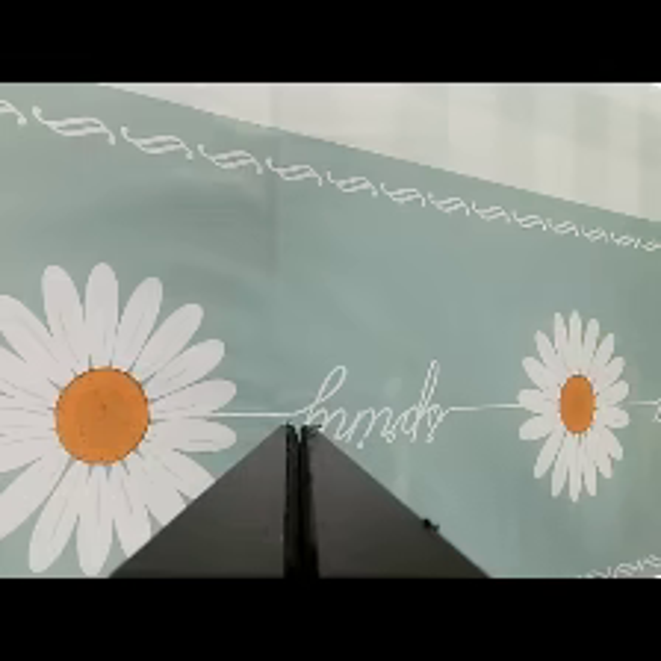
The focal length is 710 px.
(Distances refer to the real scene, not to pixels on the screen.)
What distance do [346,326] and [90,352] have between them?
129mm

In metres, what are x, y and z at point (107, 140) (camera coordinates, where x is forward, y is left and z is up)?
(0.286, 0.081, 0.082)

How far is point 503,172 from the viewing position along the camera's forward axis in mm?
424

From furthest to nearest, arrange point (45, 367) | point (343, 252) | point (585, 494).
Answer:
point (585, 494), point (343, 252), point (45, 367)

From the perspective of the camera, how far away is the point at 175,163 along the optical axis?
0.303 m

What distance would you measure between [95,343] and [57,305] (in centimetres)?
2.1

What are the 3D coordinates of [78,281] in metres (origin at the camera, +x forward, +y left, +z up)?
(0.278, 0.090, 0.024)

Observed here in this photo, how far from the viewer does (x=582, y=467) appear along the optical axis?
1.508ft

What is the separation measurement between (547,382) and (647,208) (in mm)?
171

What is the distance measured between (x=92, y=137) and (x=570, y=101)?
1.065 ft

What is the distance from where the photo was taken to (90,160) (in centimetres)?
28.2

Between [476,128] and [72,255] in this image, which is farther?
[476,128]

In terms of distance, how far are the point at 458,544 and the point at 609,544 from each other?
0.474 ft

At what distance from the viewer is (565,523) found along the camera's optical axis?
0.448 m

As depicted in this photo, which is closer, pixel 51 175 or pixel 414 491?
pixel 51 175

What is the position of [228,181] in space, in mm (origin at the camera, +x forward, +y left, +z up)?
(318, 35, 72)

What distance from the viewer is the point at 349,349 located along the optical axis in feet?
1.161

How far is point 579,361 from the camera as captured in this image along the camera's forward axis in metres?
0.461

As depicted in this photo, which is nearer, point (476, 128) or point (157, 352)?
point (157, 352)

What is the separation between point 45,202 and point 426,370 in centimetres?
21.1

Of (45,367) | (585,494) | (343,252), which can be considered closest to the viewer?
(45,367)

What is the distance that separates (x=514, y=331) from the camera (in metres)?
0.425

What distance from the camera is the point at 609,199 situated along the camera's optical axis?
486 mm
